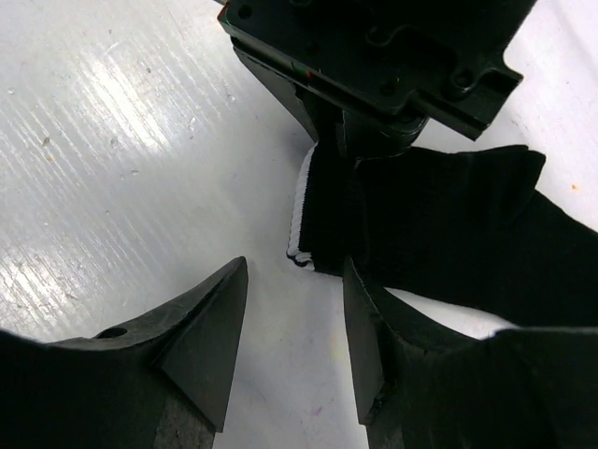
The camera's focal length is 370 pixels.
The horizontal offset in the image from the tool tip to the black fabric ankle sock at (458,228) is 8 centimetres to the right.
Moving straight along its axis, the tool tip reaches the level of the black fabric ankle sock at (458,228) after 4 centimetres.
